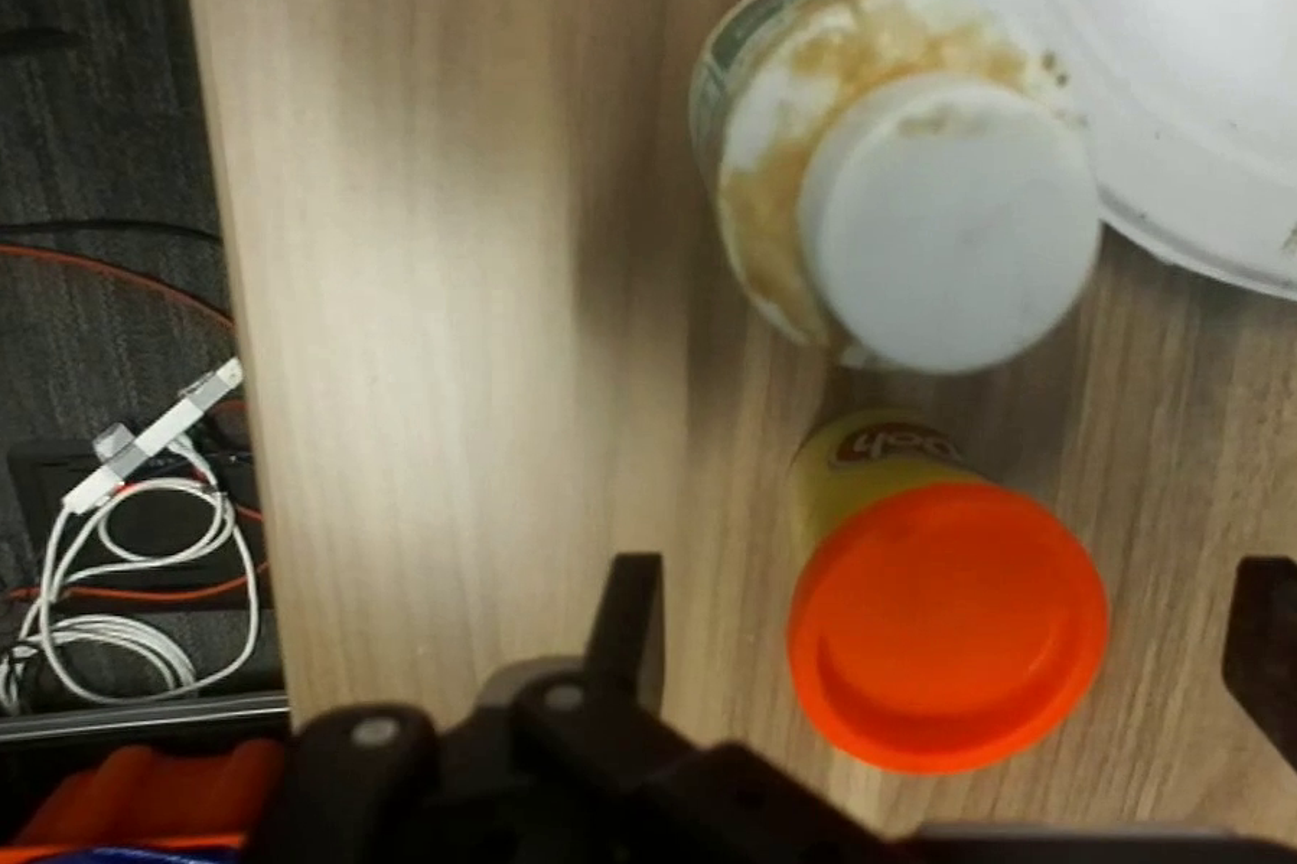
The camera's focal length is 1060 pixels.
### From this photo, how wide is the lid? Roughly is fine. Tell me briefly.
Approximately 0.05 meters.

### What's the distance to the lid from the camera position? Roughly is fine. Tell me briefly.
I'd say 0.17 meters.

